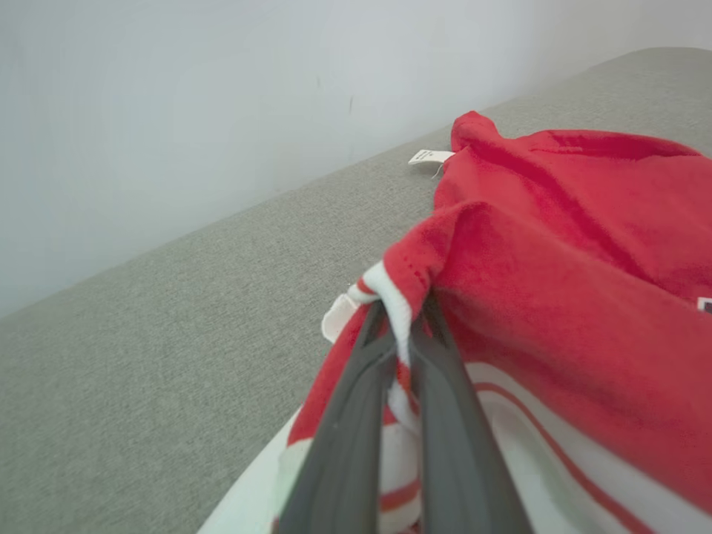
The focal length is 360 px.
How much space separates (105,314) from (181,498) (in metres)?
0.143

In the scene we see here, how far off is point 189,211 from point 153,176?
0.052m

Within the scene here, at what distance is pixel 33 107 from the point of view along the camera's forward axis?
0.340 m

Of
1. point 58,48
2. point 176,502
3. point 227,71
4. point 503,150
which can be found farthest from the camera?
point 227,71

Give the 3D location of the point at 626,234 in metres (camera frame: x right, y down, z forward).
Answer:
(0.151, -0.019, 0.186)

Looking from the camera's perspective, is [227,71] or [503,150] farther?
[227,71]

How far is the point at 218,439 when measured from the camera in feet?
0.519

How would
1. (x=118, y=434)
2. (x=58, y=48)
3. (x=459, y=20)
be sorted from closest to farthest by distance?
(x=118, y=434) → (x=58, y=48) → (x=459, y=20)

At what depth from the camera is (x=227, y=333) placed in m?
0.203

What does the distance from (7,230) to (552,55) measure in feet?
2.415

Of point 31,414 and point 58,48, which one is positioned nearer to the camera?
point 31,414

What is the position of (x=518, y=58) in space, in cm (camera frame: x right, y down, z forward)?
(24.3, -31.3, 52.4)

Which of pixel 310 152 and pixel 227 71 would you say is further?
pixel 310 152

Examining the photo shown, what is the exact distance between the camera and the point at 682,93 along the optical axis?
351 millimetres

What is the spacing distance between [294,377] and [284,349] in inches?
0.73

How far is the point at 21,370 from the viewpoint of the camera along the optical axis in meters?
0.214

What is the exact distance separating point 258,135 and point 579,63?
544 millimetres

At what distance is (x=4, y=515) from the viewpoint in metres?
0.151

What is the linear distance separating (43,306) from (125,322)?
8.3cm

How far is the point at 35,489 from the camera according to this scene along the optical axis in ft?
0.515

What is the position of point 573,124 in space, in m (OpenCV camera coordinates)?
(0.210, -0.139, 0.331)

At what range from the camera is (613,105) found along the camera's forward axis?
351 millimetres

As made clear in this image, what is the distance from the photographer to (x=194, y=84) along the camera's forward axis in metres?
0.382
